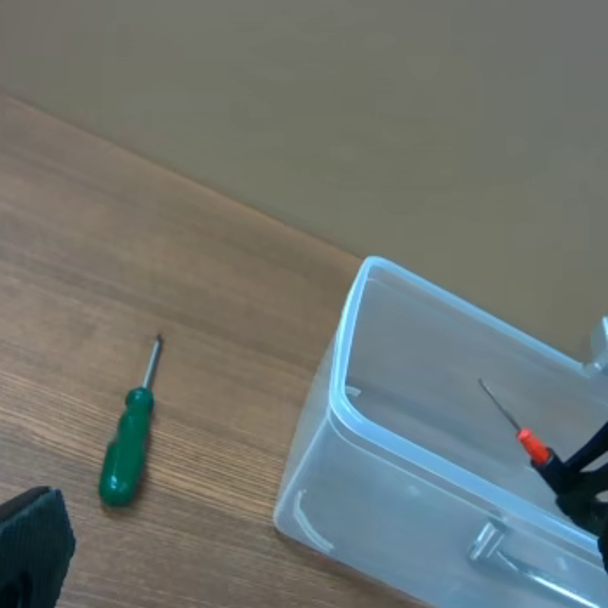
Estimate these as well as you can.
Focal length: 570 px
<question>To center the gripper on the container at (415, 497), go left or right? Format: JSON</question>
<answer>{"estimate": "right"}</answer>
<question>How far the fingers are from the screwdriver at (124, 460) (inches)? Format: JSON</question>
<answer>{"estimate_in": 8.1}</answer>
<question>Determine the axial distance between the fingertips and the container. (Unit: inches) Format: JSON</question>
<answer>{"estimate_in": 5.1}</answer>
